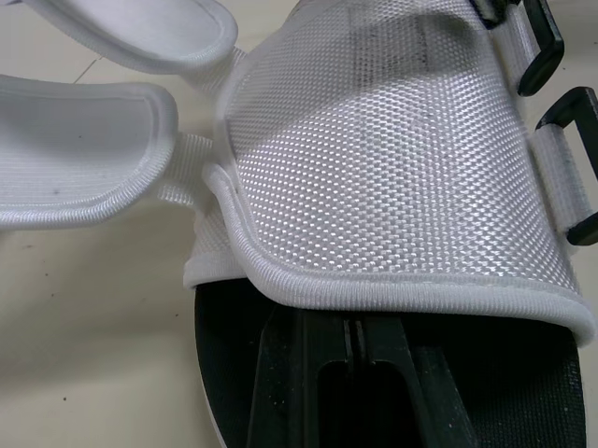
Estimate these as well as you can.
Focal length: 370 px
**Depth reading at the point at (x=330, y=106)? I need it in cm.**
8.5 centimeters

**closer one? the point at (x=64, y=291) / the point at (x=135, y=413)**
the point at (x=135, y=413)

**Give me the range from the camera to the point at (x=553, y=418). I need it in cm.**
7.7 centimeters

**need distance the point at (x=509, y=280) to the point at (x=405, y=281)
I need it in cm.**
1.9 centimeters

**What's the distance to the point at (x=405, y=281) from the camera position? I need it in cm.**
6.3 centimeters

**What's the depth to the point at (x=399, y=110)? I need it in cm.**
8.0 centimeters

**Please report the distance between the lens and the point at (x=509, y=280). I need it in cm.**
6.5 centimeters

